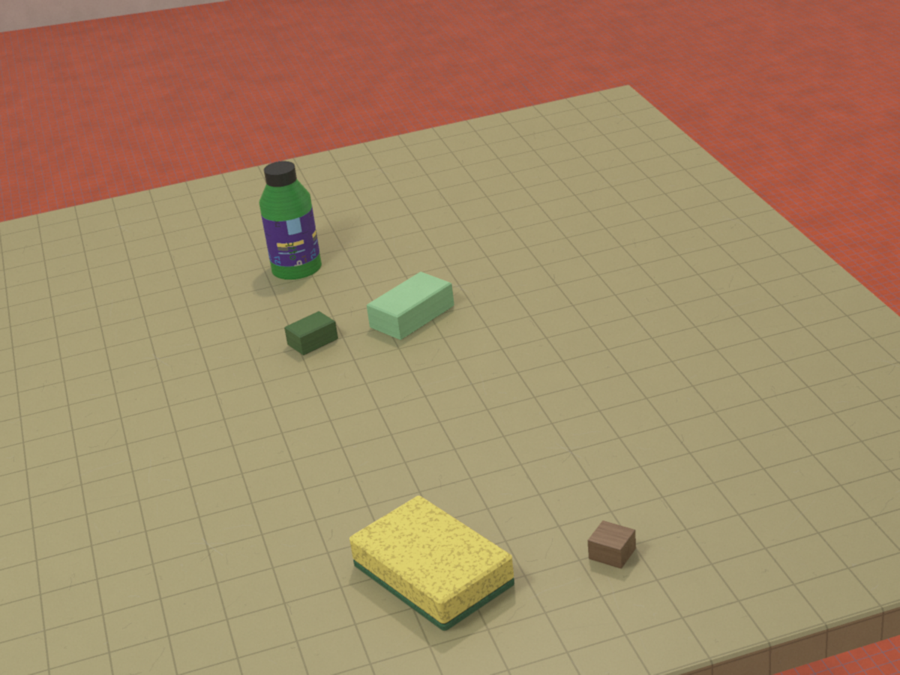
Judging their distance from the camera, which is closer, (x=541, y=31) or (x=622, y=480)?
(x=622, y=480)

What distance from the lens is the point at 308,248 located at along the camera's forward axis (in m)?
1.45

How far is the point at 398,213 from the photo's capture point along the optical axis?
1.56 meters

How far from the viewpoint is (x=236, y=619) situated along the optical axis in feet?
3.43

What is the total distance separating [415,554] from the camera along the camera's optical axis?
104.4cm

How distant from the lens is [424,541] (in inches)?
41.54

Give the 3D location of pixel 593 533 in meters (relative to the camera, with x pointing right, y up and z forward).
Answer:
(0.102, -0.139, 1.059)

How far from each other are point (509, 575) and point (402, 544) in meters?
0.08

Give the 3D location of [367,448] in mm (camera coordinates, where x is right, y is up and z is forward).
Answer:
(-67, -90, 1205)

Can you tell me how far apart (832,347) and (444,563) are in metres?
0.42

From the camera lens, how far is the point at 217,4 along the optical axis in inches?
168.86

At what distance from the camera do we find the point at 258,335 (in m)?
1.37

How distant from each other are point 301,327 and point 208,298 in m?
0.15

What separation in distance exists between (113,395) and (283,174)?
0.27 m

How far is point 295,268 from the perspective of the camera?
145.0cm

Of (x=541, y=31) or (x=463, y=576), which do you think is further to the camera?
(x=541, y=31)

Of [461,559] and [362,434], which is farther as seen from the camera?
[362,434]
